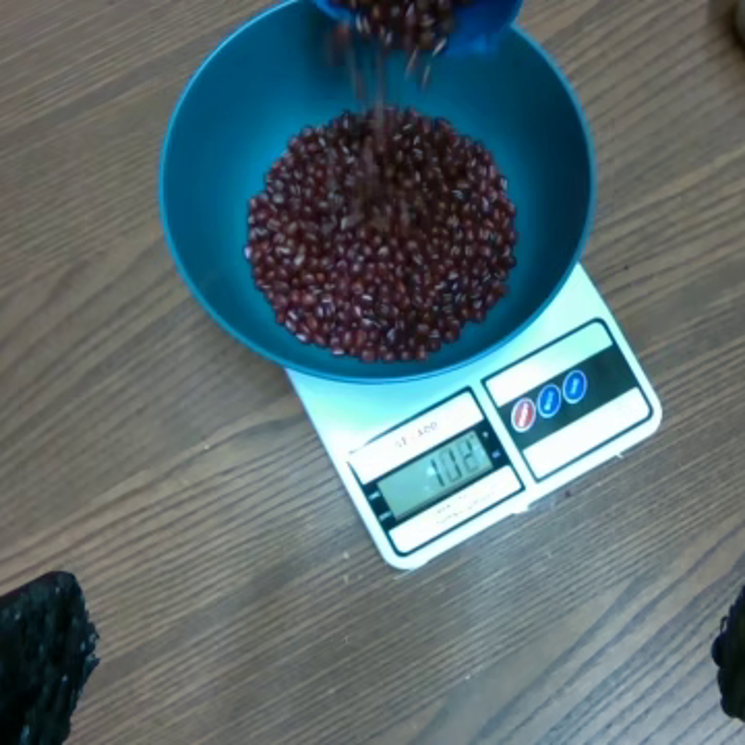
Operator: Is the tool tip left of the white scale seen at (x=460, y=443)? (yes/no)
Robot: Yes
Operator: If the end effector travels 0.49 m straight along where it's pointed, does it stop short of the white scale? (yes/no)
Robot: No
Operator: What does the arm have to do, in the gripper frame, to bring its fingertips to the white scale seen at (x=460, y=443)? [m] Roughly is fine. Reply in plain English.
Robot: It's 0.02 m right, 0.10 m down and 0.20 m forward.
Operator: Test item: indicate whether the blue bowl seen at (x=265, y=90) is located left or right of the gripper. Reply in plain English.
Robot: Left, as far as I can tell.
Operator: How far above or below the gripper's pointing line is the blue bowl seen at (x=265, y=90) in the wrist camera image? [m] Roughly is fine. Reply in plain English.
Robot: Offset is 0.05 m up.
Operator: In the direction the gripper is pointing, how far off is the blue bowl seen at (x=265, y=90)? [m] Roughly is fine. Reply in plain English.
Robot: 0.25 m along the approach axis.
